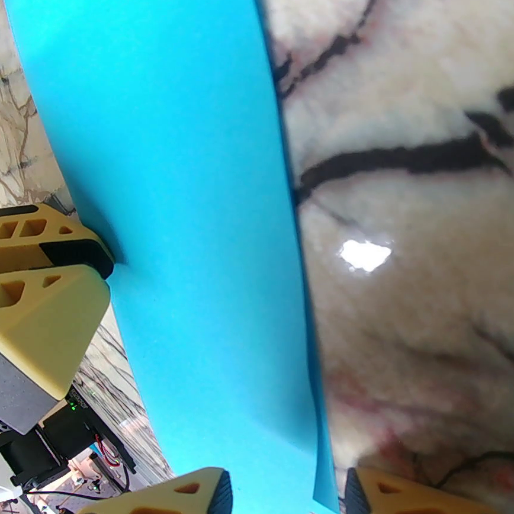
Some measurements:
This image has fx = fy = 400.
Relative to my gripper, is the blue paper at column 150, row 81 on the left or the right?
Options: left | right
left
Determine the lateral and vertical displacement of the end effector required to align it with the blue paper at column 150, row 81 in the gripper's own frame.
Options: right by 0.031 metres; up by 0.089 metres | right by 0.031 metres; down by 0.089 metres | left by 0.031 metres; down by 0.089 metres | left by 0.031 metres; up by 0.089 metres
left by 0.031 metres; up by 0.089 metres
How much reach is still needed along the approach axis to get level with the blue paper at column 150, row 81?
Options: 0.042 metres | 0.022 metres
0.022 metres
